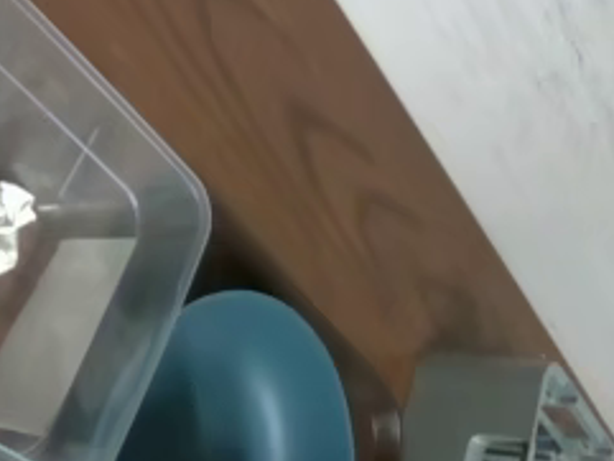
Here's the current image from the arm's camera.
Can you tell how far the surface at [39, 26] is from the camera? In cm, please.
27.2 cm or so.
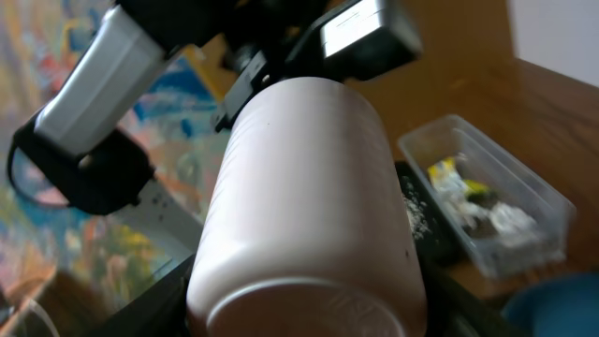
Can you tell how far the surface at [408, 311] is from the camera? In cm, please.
6.5 cm or so.
